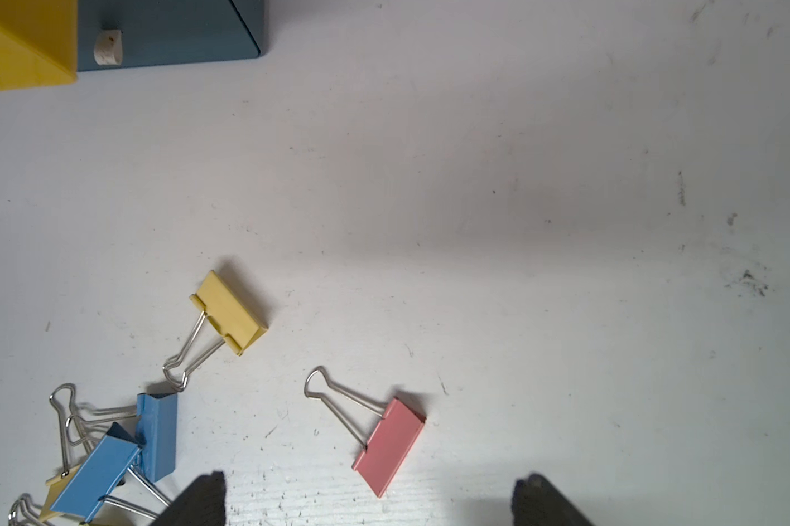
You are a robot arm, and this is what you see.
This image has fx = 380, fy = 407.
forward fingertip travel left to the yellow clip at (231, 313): 0.15 meters
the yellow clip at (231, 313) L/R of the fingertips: Left
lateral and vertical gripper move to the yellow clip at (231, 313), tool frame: 0.09 meters left; 0.04 meters down
